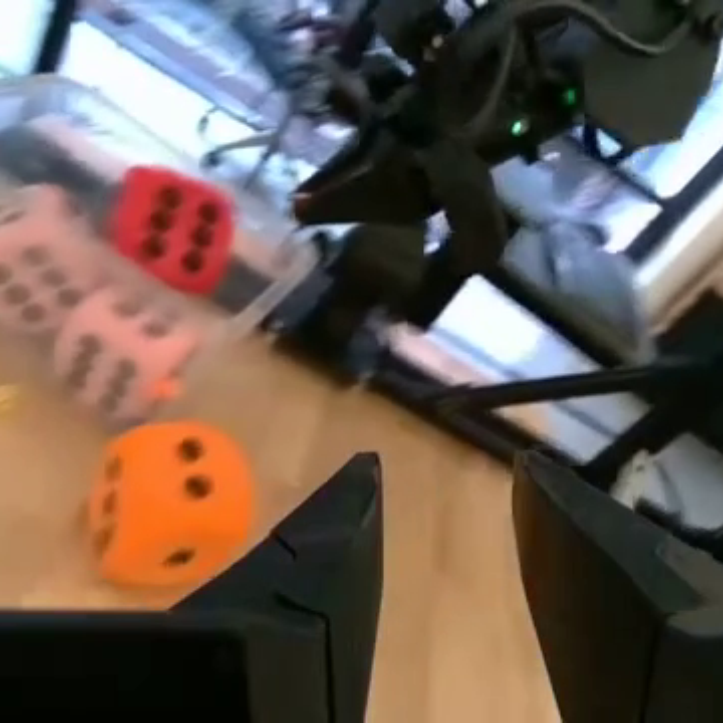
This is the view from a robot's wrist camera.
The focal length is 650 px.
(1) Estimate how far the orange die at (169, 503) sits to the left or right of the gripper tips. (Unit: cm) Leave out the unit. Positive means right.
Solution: -13.6
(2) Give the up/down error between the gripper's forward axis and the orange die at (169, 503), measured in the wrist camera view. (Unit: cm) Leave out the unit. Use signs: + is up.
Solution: -15.0
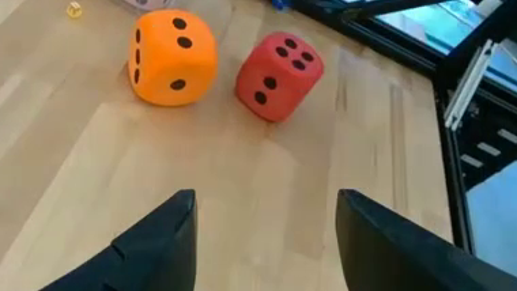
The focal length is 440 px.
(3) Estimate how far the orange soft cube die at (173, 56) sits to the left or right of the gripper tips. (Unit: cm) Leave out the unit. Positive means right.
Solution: -6.1
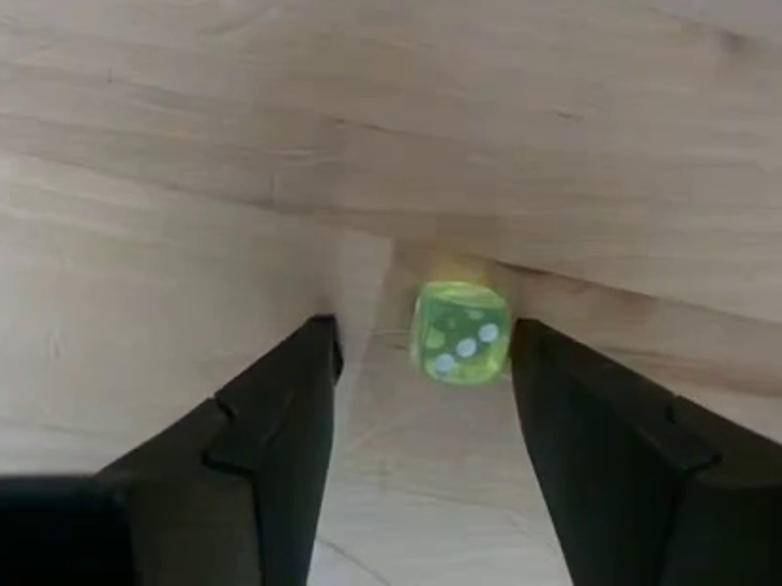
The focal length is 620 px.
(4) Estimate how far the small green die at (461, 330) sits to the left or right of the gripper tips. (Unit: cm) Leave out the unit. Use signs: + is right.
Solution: 0.3
